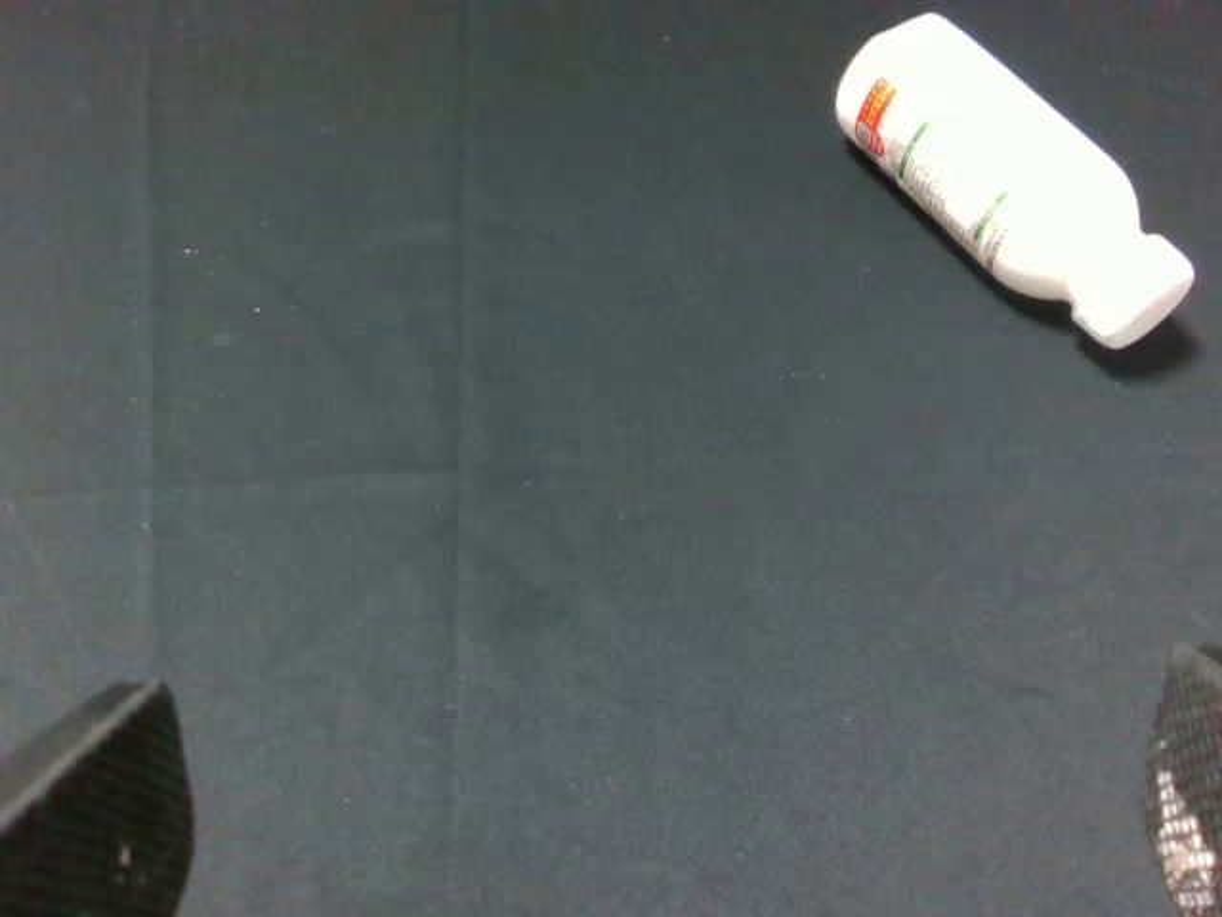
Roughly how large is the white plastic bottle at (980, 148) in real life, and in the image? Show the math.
Physical size ≈ 15.5 cm
Opposite edges: (867, 42), (1161, 320)
Apparent size = √((1161 − 867)² + (320 − 42)²) = 405 px
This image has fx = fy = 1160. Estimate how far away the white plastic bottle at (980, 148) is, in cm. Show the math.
Distance = focal length × physical size / apparent size = 1160 × 15.5 / 405 = 44.4 cm
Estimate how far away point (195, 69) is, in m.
0.504
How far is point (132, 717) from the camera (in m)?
0.107
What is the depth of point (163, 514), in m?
0.394
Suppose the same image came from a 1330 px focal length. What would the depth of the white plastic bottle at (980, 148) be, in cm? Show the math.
Distance = focal length × physical size / apparent size = 1330 × 15.5 / 405 = 50.9 cm
